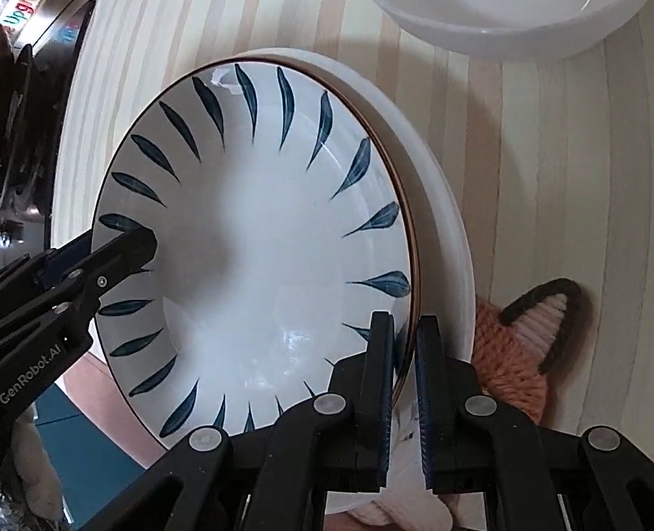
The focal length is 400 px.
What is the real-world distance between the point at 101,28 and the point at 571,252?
0.471m

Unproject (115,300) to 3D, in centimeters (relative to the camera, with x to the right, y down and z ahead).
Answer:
(-10.8, 2.0, 18.4)

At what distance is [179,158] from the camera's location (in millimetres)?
177

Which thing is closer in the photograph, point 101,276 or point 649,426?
point 649,426

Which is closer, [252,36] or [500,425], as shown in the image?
[500,425]

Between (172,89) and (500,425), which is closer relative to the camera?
(500,425)

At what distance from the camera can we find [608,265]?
11.9 centimetres

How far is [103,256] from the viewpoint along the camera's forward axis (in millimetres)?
156

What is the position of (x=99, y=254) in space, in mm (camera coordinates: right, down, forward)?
(-101, -2, 156)

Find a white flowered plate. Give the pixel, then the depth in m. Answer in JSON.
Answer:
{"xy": [274, 247], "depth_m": 0.163}

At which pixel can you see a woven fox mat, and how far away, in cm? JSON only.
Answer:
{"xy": [528, 347], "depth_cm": 13.6}

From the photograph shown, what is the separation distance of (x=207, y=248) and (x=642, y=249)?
183mm

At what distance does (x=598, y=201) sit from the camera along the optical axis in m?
0.120

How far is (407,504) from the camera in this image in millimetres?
167

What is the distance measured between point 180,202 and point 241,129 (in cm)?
5.1

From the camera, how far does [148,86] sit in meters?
0.263

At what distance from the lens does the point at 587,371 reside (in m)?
0.125

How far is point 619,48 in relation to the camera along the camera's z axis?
0.107m

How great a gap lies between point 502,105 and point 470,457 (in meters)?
0.128
